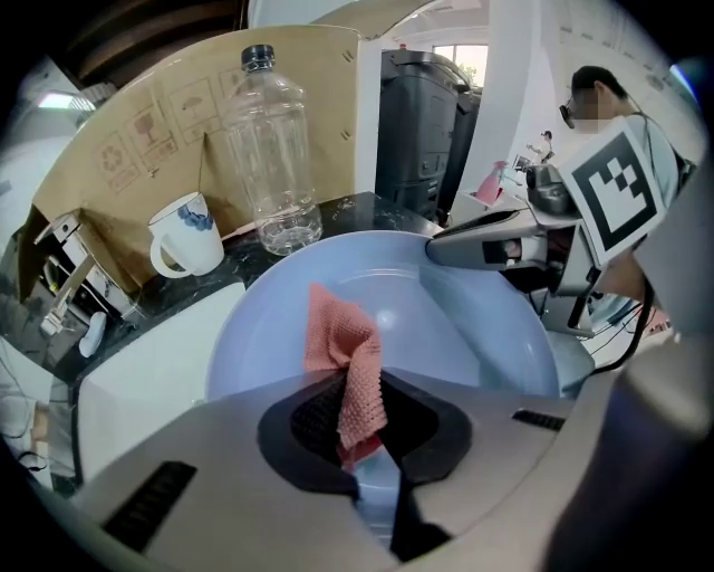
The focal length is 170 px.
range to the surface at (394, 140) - 578 mm
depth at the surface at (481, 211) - 519 mm
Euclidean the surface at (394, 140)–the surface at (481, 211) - 464 mm
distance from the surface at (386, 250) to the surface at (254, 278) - 154 mm
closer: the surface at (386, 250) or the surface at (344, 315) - the surface at (344, 315)
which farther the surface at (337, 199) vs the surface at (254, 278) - the surface at (337, 199)
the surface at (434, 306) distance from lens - 162 mm
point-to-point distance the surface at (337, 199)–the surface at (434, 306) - 278 mm
